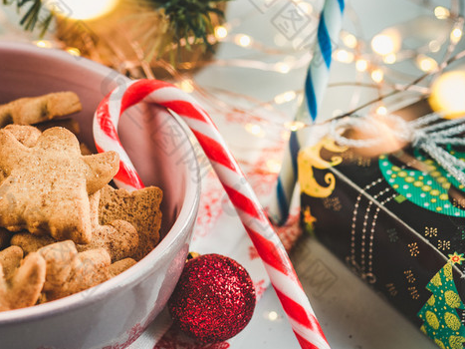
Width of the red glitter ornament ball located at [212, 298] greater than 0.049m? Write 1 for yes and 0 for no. 0
